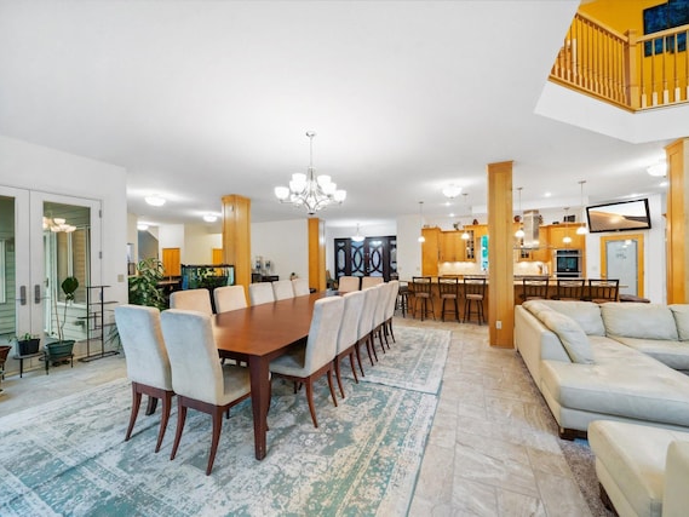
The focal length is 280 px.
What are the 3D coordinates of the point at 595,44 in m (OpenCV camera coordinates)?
(2.82, -2.40, 3.15)

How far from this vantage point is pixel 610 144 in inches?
130

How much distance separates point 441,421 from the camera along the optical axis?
2.17m

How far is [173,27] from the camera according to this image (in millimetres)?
1684

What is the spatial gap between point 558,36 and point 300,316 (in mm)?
2872

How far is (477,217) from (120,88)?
26.7 ft

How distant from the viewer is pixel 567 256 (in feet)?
22.2

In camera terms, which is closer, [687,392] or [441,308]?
[687,392]

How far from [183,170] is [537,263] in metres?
8.14

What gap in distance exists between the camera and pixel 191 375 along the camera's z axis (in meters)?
1.75

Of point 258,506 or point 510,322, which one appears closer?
point 258,506

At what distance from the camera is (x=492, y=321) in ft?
13.2

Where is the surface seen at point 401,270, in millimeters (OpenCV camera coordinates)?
(1751, 376, 8594)

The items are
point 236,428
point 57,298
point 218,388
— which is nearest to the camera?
point 218,388

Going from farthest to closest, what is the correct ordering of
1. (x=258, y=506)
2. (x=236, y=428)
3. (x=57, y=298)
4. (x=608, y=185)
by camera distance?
(x=608, y=185) → (x=57, y=298) → (x=236, y=428) → (x=258, y=506)

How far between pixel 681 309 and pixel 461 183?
3177mm

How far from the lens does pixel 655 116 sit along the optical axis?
10.3ft

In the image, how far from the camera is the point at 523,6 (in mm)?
1551

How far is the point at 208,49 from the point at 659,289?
8.35 meters

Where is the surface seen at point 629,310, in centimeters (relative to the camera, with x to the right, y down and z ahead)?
(304, 56, 298)

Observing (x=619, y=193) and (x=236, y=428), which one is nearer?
(x=236, y=428)

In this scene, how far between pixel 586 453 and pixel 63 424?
12.2 ft

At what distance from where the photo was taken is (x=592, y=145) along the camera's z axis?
3.35 metres
